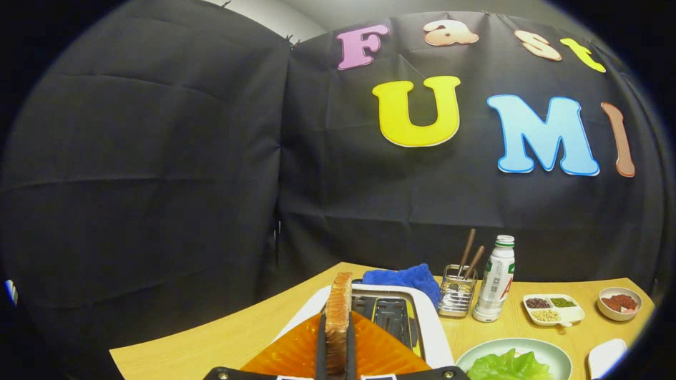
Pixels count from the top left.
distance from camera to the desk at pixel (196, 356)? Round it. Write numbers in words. Twenty-three centimetres
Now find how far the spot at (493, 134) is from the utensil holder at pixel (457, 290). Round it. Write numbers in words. Fifty-one centimetres
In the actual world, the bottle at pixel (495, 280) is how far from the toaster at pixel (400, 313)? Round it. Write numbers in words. Thirty centimetres
